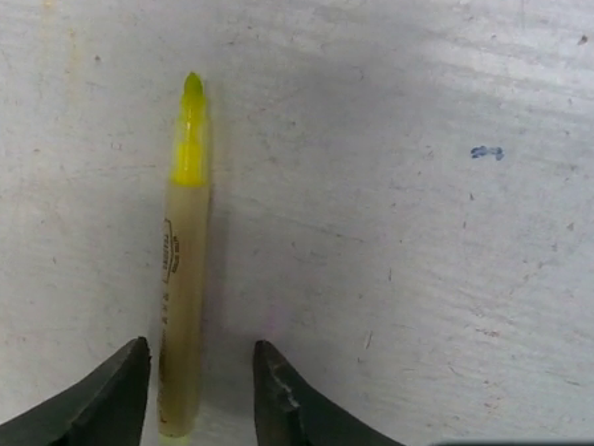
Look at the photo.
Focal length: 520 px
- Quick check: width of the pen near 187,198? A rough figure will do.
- 0.01 meters
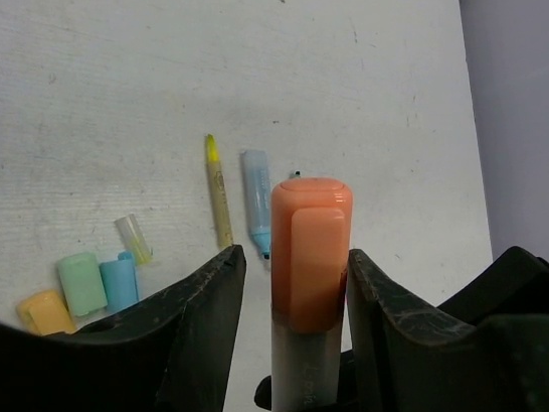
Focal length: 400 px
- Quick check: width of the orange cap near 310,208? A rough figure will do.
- 0.02 meters
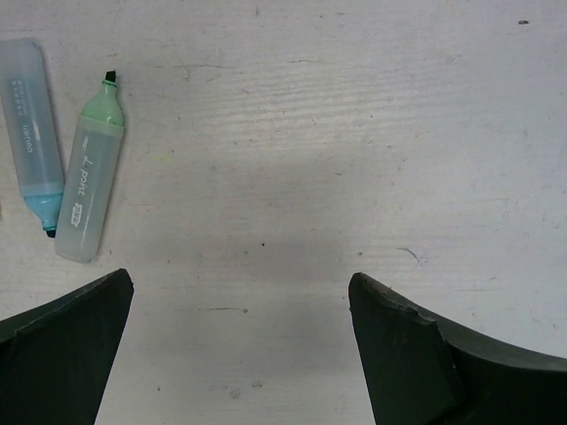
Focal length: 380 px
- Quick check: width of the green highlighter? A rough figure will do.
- 0.02 meters
